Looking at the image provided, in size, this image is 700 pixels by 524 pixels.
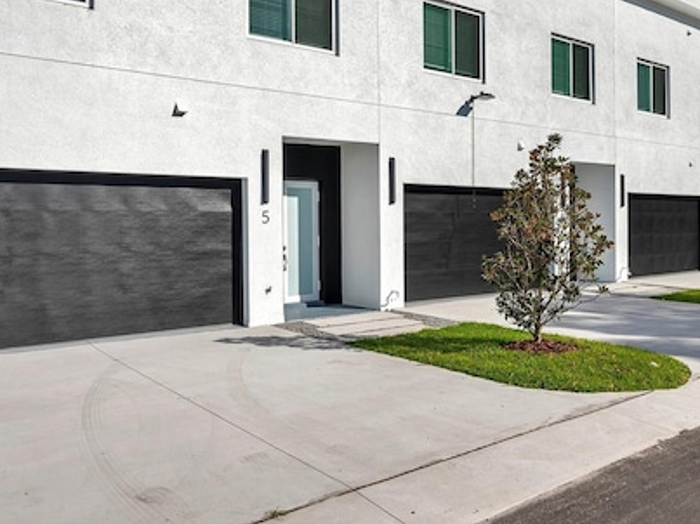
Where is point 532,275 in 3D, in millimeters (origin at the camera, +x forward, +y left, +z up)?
(8292, -2351, -162)

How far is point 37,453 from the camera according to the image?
507 cm

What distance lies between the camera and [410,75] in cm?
1235

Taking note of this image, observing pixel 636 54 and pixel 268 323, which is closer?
pixel 268 323

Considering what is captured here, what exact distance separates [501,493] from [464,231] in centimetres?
1003

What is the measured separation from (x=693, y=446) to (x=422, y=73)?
29.7ft

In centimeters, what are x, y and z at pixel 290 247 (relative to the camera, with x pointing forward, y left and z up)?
(1249, 113, 30)

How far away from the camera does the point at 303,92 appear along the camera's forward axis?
10.9 m

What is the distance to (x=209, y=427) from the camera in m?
5.66

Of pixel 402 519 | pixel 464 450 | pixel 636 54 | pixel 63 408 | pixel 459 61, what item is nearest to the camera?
pixel 402 519

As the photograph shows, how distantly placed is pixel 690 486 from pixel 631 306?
9.20 meters

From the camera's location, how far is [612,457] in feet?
16.6

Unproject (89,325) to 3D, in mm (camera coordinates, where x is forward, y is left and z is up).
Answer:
(9362, 3701, -890)

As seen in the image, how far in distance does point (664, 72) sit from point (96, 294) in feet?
54.5

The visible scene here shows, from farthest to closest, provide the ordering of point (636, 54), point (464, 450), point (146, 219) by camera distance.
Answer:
point (636, 54) > point (146, 219) > point (464, 450)

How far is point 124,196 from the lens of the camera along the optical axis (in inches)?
378

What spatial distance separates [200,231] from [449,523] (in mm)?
7307

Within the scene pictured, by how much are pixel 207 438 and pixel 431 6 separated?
10.4 meters

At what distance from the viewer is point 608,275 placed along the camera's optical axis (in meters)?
17.1

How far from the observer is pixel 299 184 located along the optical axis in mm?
12552

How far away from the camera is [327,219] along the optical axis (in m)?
12.9

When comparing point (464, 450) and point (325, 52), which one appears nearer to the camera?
point (464, 450)

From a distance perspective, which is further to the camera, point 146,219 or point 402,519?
point 146,219
